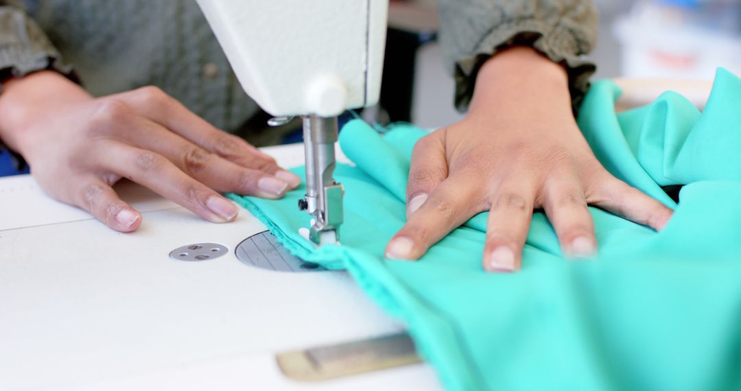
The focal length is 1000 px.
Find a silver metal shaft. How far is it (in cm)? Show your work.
Pixel: (322, 180)
Opposite edges: (318, 116), (325, 242)
Span in the image = sqrt((325 - 318)^2 + (242 - 116)^2) = 126 px
True span ≈ 6.0 cm
Depth = focal length * true span / span in the image = 1000 * 6.0 / 126 = 47.6 cm
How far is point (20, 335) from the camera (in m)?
0.439
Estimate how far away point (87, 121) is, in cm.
61.4
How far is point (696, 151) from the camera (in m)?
0.508
